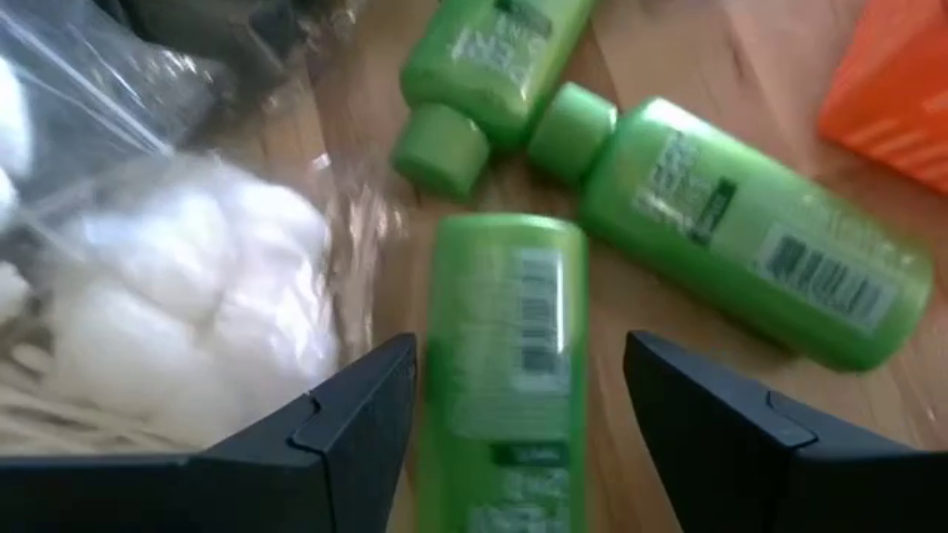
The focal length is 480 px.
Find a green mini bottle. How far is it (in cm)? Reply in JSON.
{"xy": [489, 58], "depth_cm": 11.5}
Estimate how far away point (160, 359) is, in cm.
10.0
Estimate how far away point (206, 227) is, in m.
0.112
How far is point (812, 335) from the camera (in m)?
0.109
